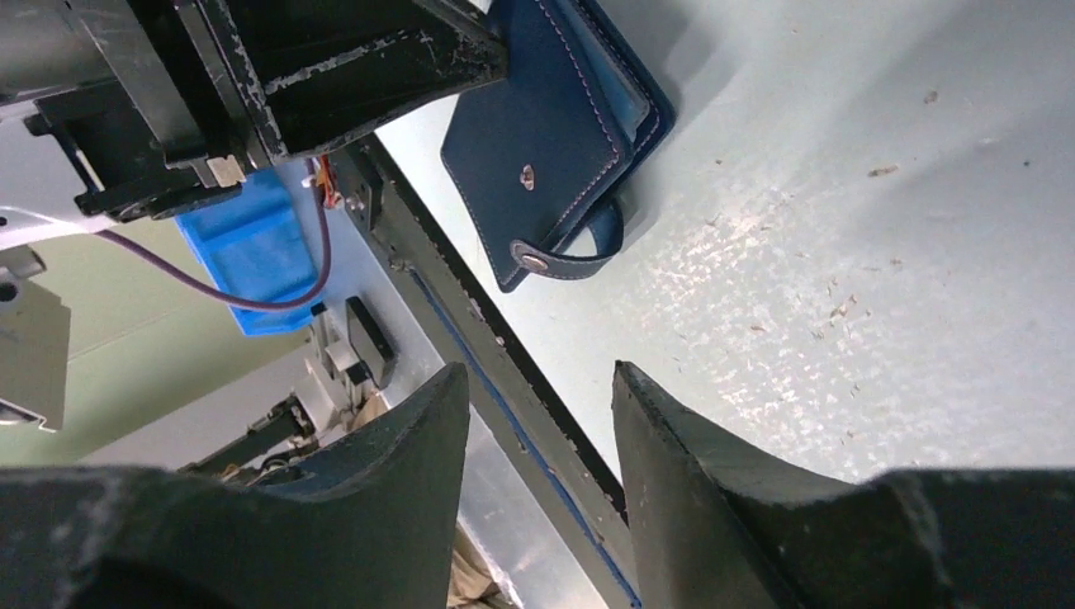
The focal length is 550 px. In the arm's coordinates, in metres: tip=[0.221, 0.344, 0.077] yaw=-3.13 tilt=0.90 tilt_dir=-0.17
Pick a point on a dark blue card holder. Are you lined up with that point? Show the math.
Dark blue card holder: pixel (554, 132)
Where the gripper would land if lowered vertically: (693, 276)
Gap right in the picture ≈ -0.047 m
Gap up in the picture ≈ 0.040 m
Picture right, in the arm's axes = (cos(yaw), sin(yaw)) = (cos(-3.13), sin(-3.13)) = (-1.000, -0.012)
Picture up, in the arm's axes = (-sin(yaw), cos(yaw)) = (0.012, -1.000)
Move = gap right × picture right + gap up × picture up = -0.047 × (-1.000, -0.012) + 0.040 × (0.012, -1.000) = (0.047, -0.039) m
New position = tip + move = (0.221, 0.344) + (0.047, -0.039) = (0.268, 0.305) m
Distance to move = √(0.047² + (-0.039)²) = 0.061 m
Lined up (within 0.02 m)? 0.061 ≥ 0.02, so no
